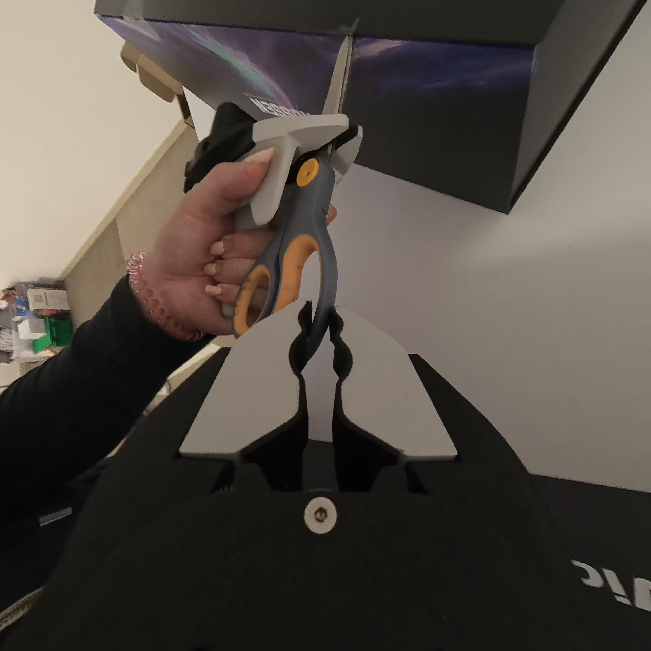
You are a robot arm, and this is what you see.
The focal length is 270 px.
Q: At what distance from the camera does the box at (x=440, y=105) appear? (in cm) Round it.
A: 19
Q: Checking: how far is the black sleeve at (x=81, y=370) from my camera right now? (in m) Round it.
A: 0.21
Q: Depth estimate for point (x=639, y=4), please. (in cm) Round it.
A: 25
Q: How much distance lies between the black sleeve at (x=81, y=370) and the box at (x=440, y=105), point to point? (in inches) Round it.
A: 13
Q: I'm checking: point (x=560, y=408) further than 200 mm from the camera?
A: Yes.
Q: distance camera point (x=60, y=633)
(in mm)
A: 36
